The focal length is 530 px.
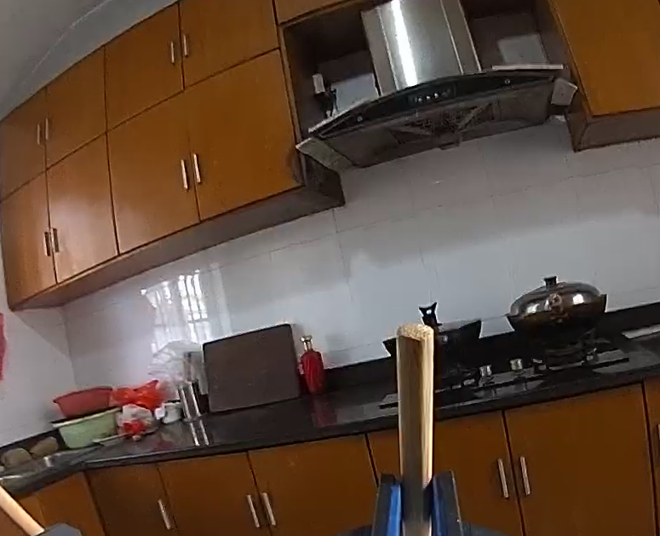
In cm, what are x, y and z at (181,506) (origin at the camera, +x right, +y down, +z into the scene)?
(-52.5, 77.0, 159.5)

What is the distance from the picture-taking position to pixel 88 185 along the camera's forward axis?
2048 millimetres

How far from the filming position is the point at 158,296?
7.745ft

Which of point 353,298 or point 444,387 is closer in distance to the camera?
point 444,387

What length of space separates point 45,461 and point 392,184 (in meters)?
1.843

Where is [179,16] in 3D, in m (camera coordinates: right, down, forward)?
(-0.645, -1.042, 1.935)

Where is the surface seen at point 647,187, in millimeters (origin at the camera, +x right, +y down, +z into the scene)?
(1137, -340, 1667)

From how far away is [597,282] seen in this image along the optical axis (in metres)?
1.714

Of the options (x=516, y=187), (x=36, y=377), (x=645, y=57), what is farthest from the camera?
(x=36, y=377)

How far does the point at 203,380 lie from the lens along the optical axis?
2191mm

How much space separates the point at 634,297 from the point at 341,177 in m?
1.197

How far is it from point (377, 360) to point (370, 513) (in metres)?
0.690

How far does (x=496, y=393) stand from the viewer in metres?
1.298

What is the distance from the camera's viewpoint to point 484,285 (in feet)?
6.086

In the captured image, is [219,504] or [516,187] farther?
[516,187]

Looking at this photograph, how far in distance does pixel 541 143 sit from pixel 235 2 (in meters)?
1.283

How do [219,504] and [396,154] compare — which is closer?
[219,504]

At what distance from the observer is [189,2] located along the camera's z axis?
1923 millimetres

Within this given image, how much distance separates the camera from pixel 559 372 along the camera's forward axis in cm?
129.3

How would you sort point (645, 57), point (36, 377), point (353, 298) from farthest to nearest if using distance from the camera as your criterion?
point (36, 377) > point (353, 298) > point (645, 57)

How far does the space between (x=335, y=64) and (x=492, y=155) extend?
754mm

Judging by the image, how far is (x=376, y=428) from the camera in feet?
4.531

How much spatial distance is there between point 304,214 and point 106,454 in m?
1.195
